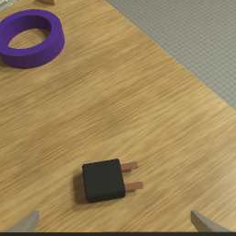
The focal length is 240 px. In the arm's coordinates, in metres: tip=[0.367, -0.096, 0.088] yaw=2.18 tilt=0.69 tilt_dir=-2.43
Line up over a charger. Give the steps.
Charger: pixel (107, 180)
Going straight down, the gripper lands at: (117, 232)
Error right in the image ≈ -0.007 m
Error up in the image ≈ 0.045 m
Image right, in the arm's axes = (cos(yaw), sin(yaw)) = (cos(2.18), sin(2.18)) = (-0.572, 0.820)
Image up, in the arm's axes = (-sin(yaw), cos(yaw)) = (-0.820, -0.572)
Move = error right · image right + error up · image up = -0.007 · (-0.572, 0.820) + 0.045 · (-0.820, -0.572) = (-0.033, -0.031) m
New position = tip + move = (0.367, -0.096) + (-0.033, -0.031) = (0.334, -0.127) m
Distance to move = √((-0.033)² + (-0.031)²) = 0.045 m
Lined up to begin with (within 0.02 m)? 0.045 ≥ 0.02, so no
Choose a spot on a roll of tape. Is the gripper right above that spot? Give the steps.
Roll of tape: pixel (24, 24)
Going straight down, the gripper lands at: (117, 232)
Error right in the image ≈ -0.138 m
Error up in the image ≈ 0.314 m
Image right, in the arm's axes = (cos(yaw), sin(yaw)) = (cos(2.18), sin(2.18)) = (-0.572, 0.820)
Image up, in the arm's axes = (-sin(yaw), cos(yaw)) = (-0.820, -0.572)
Move = error right · image right + error up · image up = -0.138 · (-0.572, 0.820) + 0.314 · (-0.820, -0.572) = (-0.179, -0.293) m
New position = tip + move = (0.367, -0.096) + (-0.179, -0.293) = (0.188, -0.389) m
Distance to move = √((-0.179)² + (-0.293)²) = 0.343 m
Lined up (within 0.02 m)? 0.343 ≥ 0.02, so no
